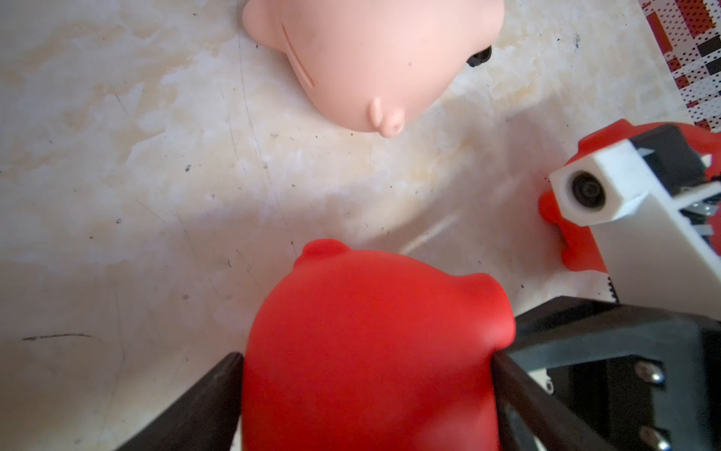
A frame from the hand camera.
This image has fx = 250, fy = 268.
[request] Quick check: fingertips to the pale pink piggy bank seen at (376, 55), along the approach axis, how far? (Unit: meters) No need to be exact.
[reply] 0.06 meters
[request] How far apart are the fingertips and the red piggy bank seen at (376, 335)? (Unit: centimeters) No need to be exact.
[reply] 3 centimeters
